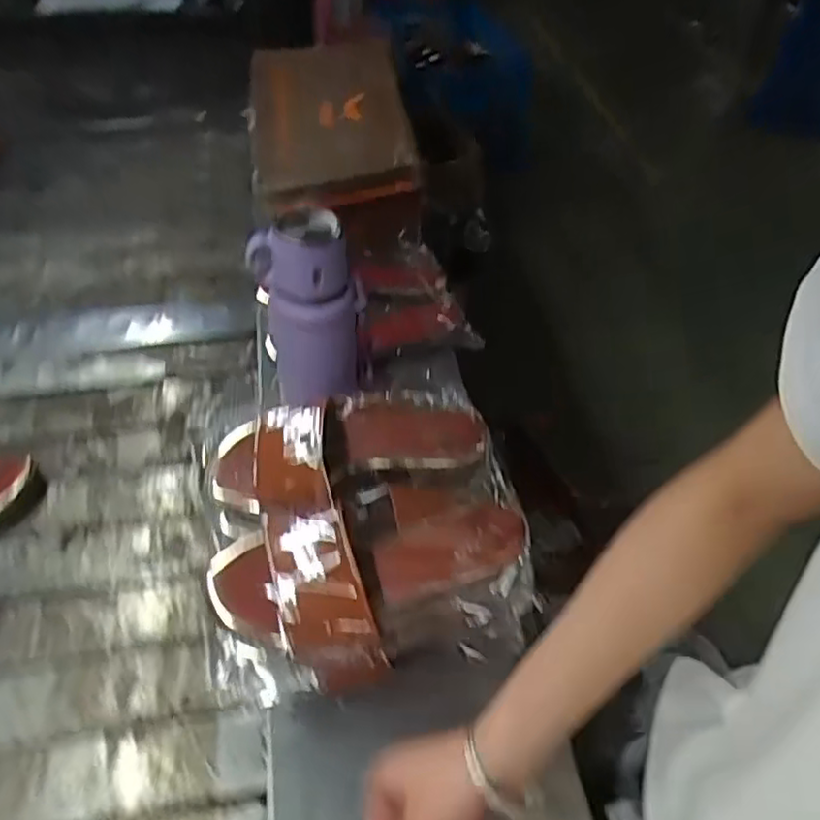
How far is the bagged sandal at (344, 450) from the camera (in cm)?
55.6
